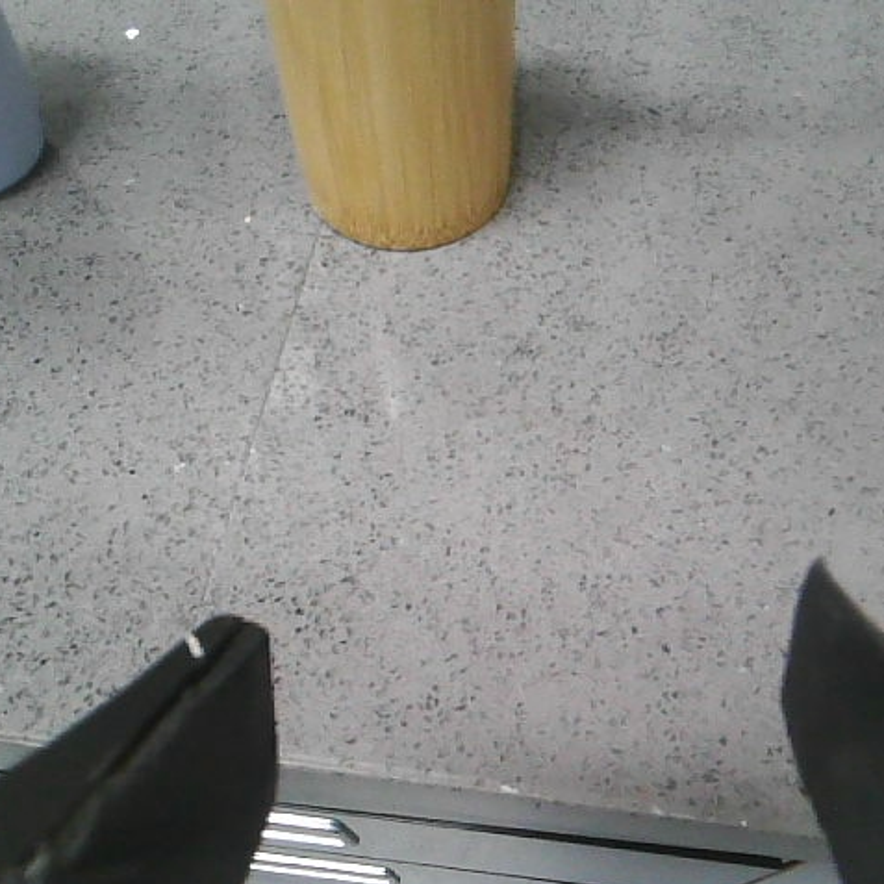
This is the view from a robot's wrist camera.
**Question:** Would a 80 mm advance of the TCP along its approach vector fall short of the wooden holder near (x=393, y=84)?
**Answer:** Yes.

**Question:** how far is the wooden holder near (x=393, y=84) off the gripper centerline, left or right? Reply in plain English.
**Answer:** Roughly 38 mm to the left.

